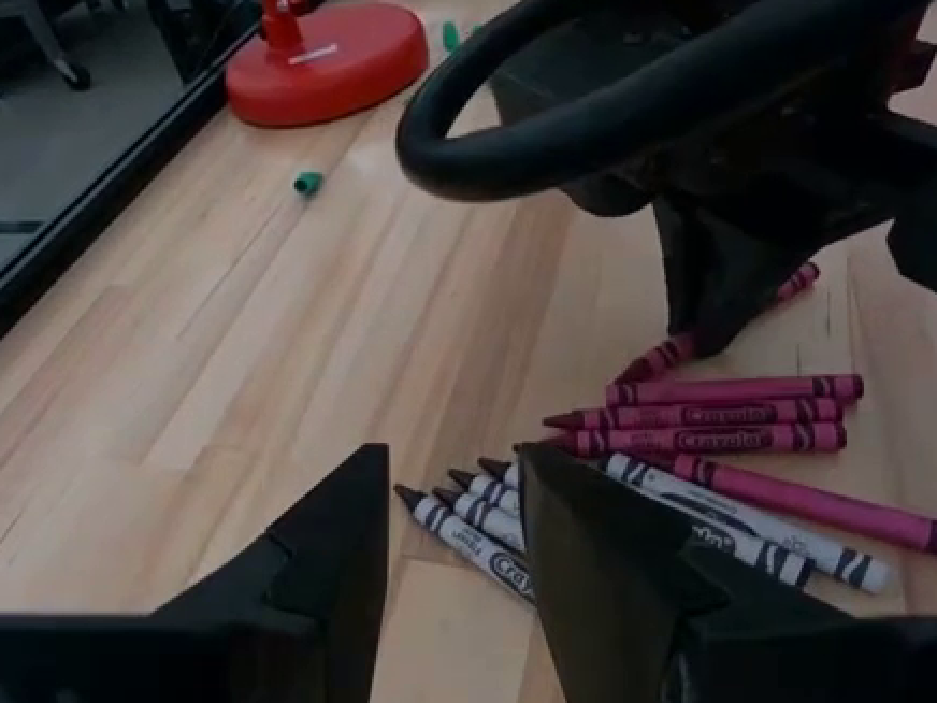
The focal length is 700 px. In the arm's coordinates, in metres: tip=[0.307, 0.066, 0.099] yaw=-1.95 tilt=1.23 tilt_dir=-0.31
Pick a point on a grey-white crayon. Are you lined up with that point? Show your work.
Grey-white crayon: at (856, 568)
Where the gripper would land if lowered straight down: below the image
Error right in the image ≈ 0.092 m
Error up in the image ≈ 0.033 m
Image right, in the arm's axes = (cos(yaw), sin(yaw)) = (cos(-1.95), sin(-1.95)) = (-0.370, -0.929)
Image up, in the arm's axes = (-sin(yaw), cos(yaw)) = (0.929, -0.370)
Move = error right × image right + error up × image up = 0.092 × (-0.370, -0.929) + 0.033 × (0.929, -0.370) = (-0.003, -0.098) m
Goal = tip + move = (0.307, 0.066) + (-0.003, -0.098) = (0.304, -0.032) m
Length of the move = √((-0.003)² + (-0.098)²) = 0.098 m
Lined up (within 0.02 m)? 0.098 ≥ 0.02, so no
